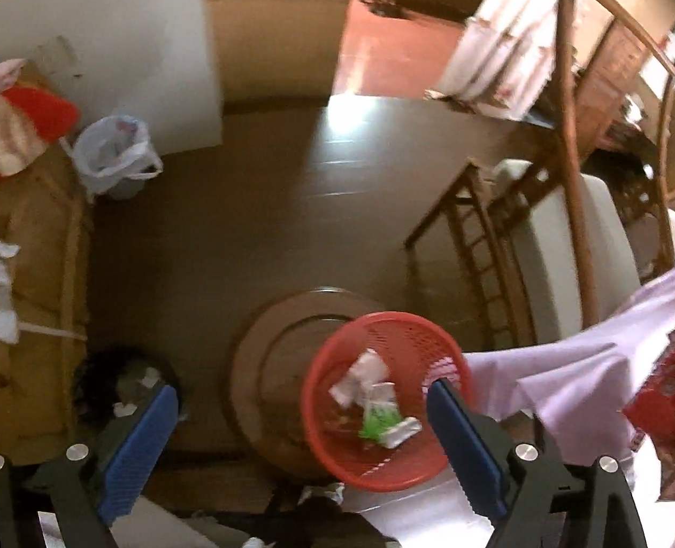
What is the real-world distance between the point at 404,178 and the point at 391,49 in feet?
4.523

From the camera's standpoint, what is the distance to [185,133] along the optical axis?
3.234 ft

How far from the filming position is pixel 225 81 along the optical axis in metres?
1.174

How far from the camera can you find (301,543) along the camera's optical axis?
0.362m

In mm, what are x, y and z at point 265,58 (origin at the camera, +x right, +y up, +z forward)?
(-270, 900, 1128)

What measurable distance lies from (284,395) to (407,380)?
0.637 ft

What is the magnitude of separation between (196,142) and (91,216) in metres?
0.458

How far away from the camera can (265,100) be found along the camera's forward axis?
4.405ft

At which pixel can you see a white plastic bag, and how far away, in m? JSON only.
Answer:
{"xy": [114, 155], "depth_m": 0.812}

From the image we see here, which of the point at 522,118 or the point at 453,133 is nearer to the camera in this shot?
the point at 453,133

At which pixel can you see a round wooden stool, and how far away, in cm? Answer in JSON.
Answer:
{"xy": [269, 358], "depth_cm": 50.8}

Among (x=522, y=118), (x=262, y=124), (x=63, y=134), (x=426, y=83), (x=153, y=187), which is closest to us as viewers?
(x=63, y=134)

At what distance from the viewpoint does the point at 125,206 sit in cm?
94.6

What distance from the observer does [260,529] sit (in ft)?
1.168

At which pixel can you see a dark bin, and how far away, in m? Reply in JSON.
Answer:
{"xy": [124, 379], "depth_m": 0.690}

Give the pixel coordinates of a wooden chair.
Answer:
(564, 219)

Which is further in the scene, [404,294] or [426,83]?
[426,83]

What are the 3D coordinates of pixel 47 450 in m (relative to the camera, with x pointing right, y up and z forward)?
(-0.627, -0.384, 0.427)

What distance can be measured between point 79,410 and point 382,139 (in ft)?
4.502

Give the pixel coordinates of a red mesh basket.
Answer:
[334, 347]

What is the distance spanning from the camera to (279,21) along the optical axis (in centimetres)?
97.8

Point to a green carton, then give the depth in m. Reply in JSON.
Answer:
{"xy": [379, 419], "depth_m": 0.422}

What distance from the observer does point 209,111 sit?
3.068ft
